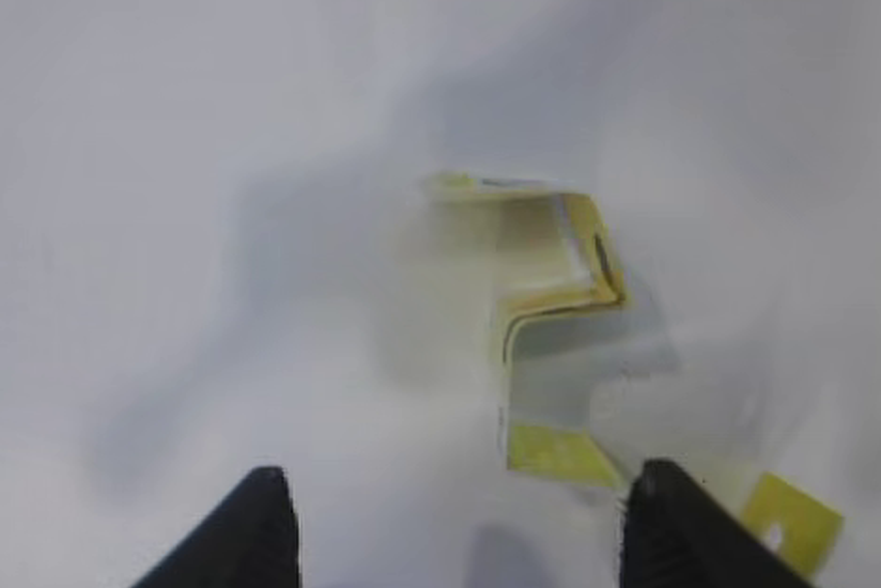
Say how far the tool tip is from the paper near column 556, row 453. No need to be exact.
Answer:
0.07m
